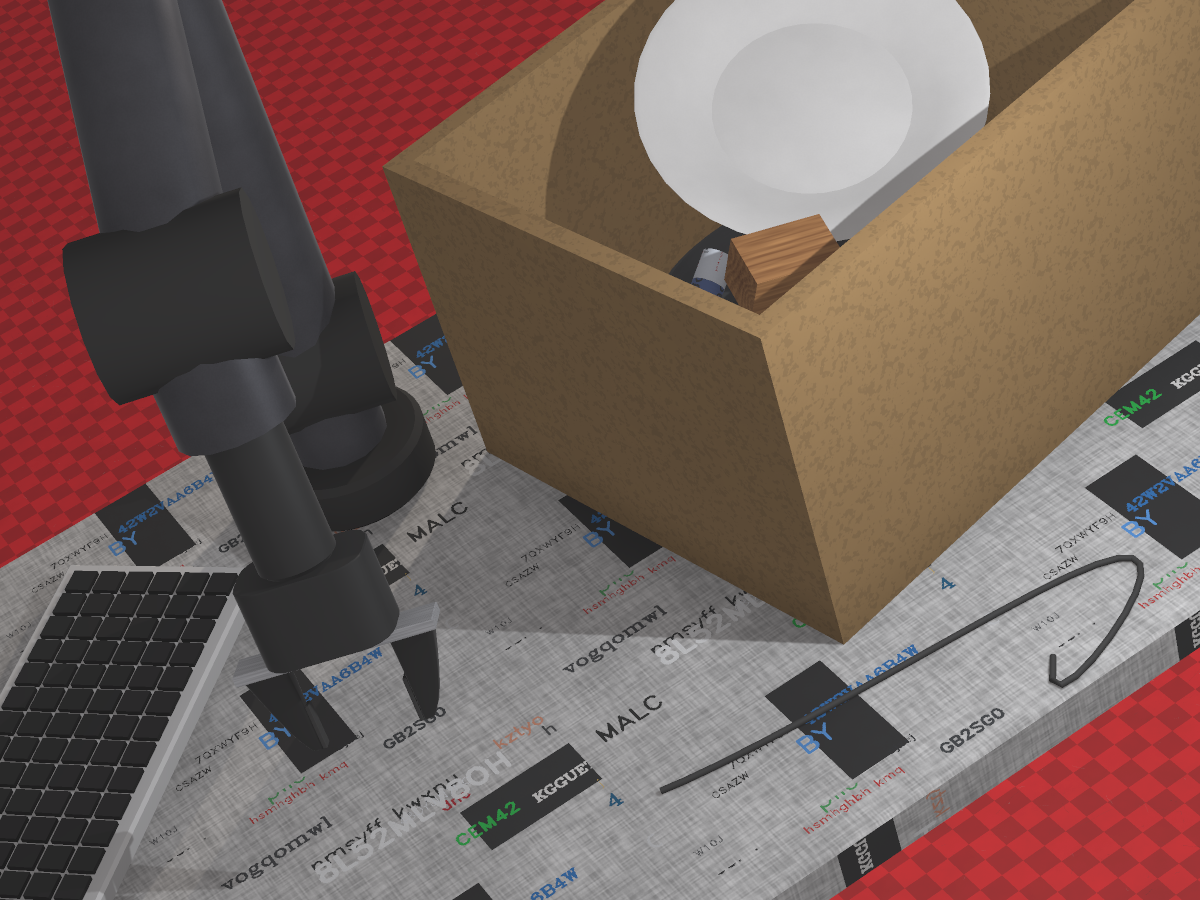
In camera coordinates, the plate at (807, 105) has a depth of 1.6 m.
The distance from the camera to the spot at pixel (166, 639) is 1.6 m.
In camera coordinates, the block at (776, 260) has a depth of 1.5 m.
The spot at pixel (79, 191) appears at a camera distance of 3.8 m.
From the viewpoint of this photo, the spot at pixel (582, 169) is 1.6 m away.
